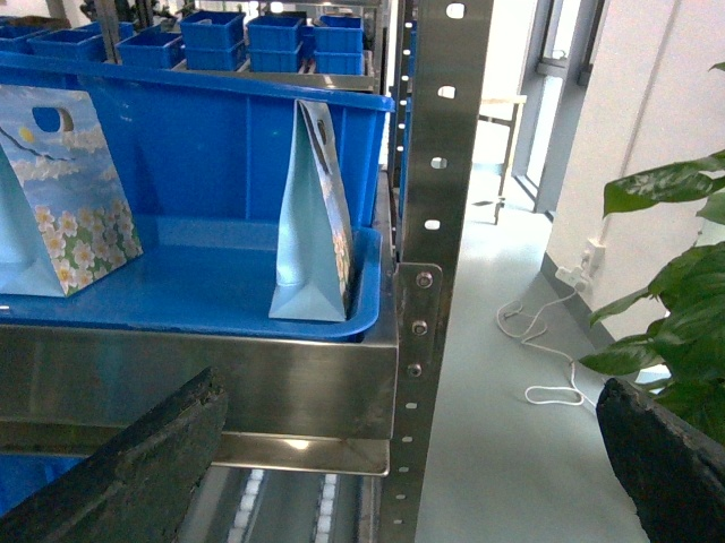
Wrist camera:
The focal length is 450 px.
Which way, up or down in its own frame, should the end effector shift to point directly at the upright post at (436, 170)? down
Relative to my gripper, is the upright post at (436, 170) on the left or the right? right
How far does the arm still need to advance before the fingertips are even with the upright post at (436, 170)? 26.7 cm
